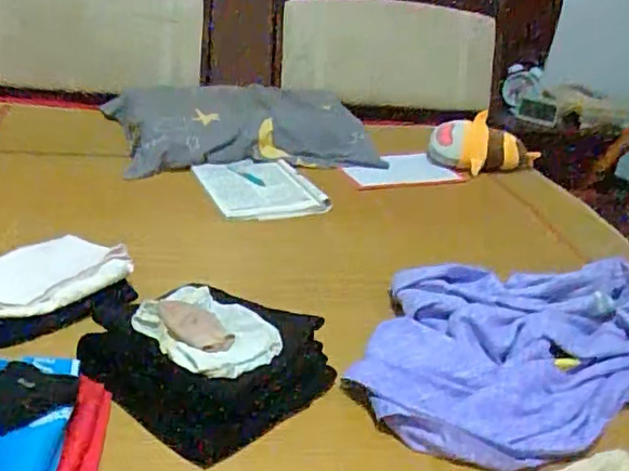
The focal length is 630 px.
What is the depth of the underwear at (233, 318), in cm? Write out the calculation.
Endpoints: (143, 301), (263, 365)
True span ≈ 16.5 cm
Span in pixels = √((263 - 143)² + (365 - 301)²) = 136 px
Depth = focal length × true span / span in pixels = 630 × 16.5 / 136 = 76.4 cm
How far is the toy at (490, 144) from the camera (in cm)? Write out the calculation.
Endpoints: (438, 165), (540, 152)
True span ≈ 25.8 cm
Span in pixels = √((540 - 438)² + (165 - 152)²) = 103 px
Depth = focal length × true span / span in pixels = 630 × 25.8 / 103 = 157.8 cm
